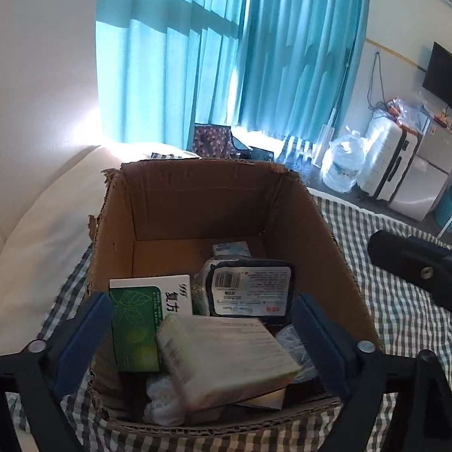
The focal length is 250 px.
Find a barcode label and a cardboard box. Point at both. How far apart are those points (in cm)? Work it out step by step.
Barcode label: at (225, 279), depth ≈ 28.2 cm
Cardboard box: at (164, 215), depth ≈ 33.3 cm
Offset in the image plane ≈ 10.8 cm
Depth offset = 33.3 − 28.2 = 5.1 cm
Straight-line distance = √(offset in the image plane² + depth offset²) = √(10.8² + 5.1²) = 11.9 cm
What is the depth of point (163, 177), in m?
0.289
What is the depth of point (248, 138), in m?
1.895
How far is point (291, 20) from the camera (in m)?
1.267
